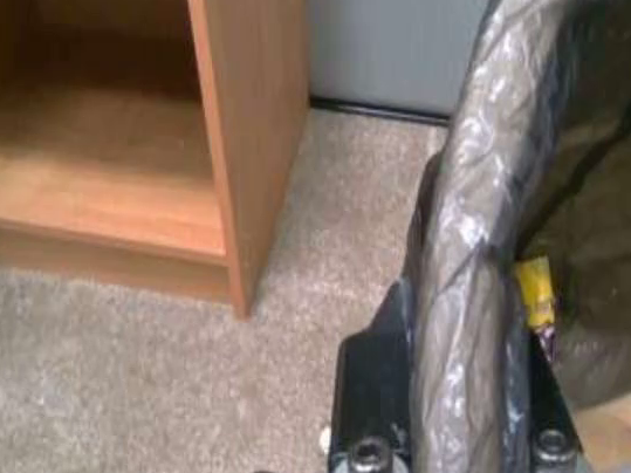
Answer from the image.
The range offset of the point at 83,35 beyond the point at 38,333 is twenty-two centimetres.
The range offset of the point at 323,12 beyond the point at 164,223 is thirteen centimetres.
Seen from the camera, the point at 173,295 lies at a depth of sixty-seven centimetres.
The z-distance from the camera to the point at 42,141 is seventy-three centimetres.
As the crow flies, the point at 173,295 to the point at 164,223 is seven centimetres.
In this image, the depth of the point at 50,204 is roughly sixty-six centimetres.
